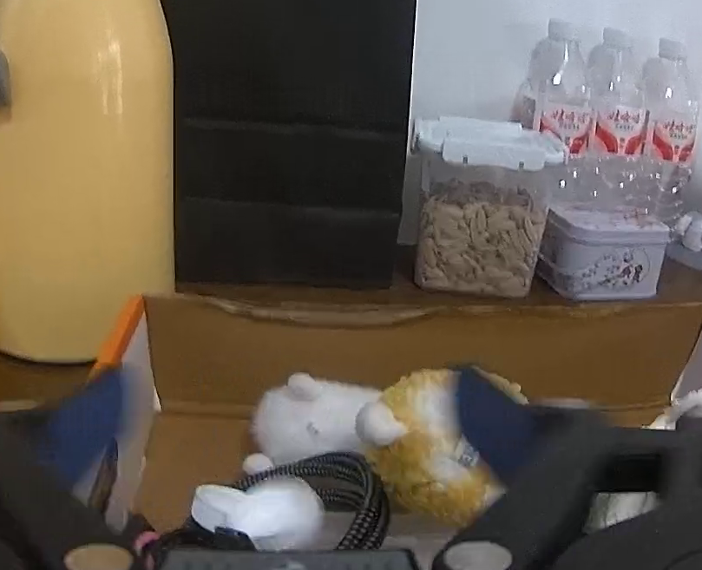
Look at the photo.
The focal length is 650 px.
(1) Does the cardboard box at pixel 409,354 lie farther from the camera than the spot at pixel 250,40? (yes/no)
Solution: No.
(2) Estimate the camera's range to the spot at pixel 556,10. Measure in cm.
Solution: 55.9 cm.
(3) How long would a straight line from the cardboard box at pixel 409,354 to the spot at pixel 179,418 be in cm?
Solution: 12.4 cm.
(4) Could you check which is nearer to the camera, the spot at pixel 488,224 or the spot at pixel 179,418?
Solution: The spot at pixel 179,418.
